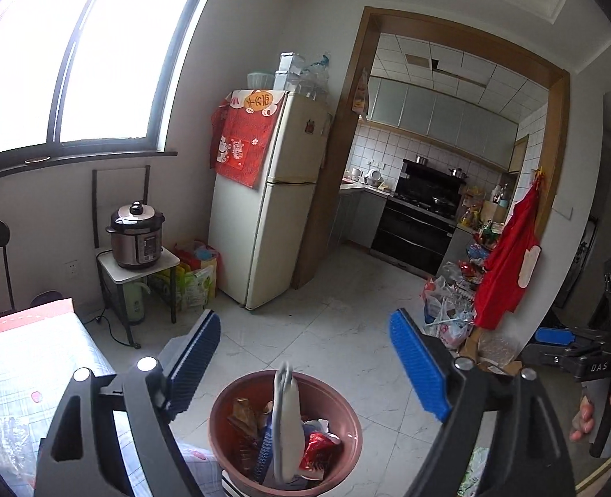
- Please tell me the depth of the fridge at 264,197 as seen from the camera.
- 1.35 meters
- Tell me if the spot at 342,254 is nearer to the camera than 7 meters. True or false?
- True
- What is the depth value of the brown trash bowl at 347,419?
- 0.39 meters
- Tell me how far into the scene the pressure cooker at 135,236 sits, measured from the camera.
- 0.93 meters
- How far away does the spot at 310,222 sit from the point where this was shot?
- 1.85 meters
